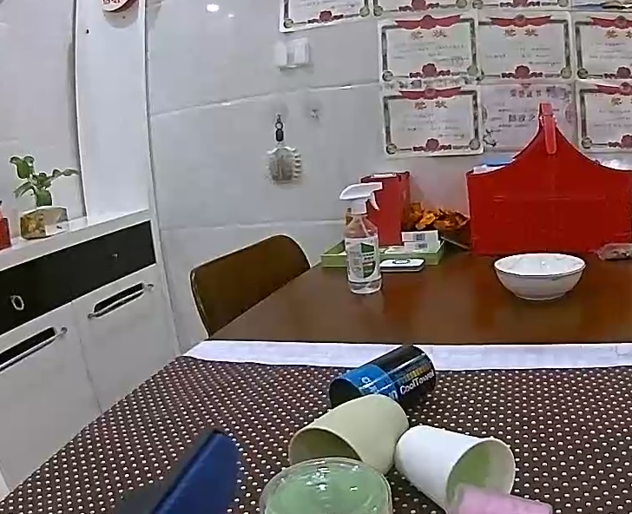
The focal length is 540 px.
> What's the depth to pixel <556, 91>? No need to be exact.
It's 131 centimetres away.
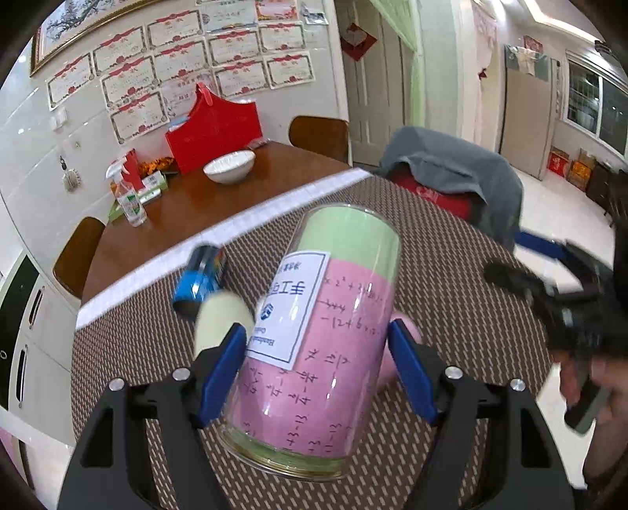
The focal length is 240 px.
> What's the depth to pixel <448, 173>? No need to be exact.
It's 61 centimetres away.
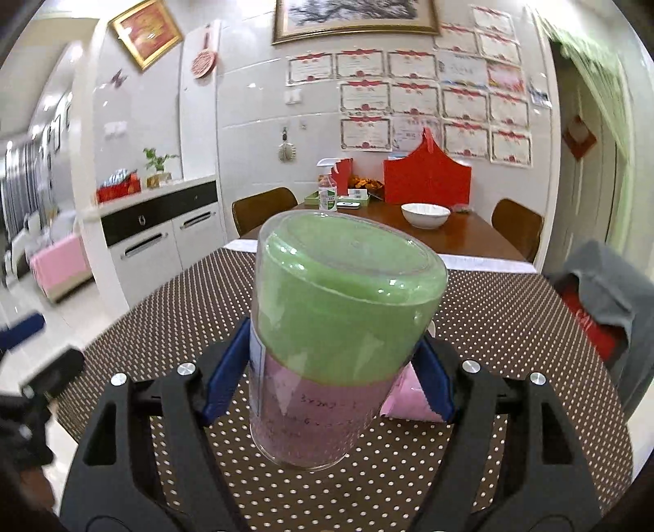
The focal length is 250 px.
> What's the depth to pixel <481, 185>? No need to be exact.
It's 116 centimetres away.
